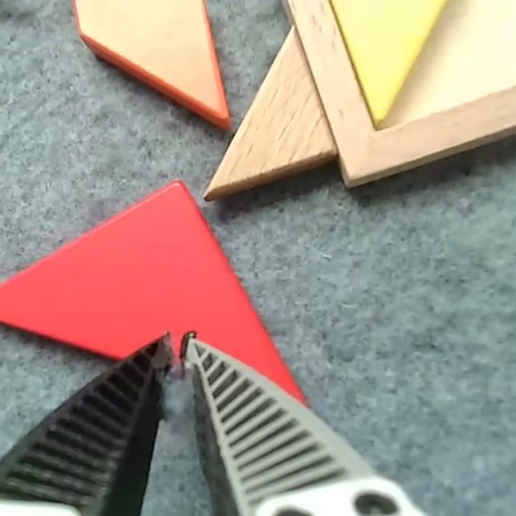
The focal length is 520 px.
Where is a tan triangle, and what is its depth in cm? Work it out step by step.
Pixel: (283, 138)
Opposite edges: (248, 112), (333, 157)
Apparent span = √((333 − 248)² + (157 − 112)²) = 96 px
True span ≈ 2.4 cm
Depth = focal length × true span ÷ apparent span = 520 × 2.4 ÷ 96 = 13.0 cm
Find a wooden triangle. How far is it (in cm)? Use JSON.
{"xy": [158, 40], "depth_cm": 13.3}
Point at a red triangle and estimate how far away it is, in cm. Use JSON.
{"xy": [148, 275], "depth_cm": 13.1}
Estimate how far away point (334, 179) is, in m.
0.133
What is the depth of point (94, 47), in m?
0.139
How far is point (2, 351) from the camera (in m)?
0.145
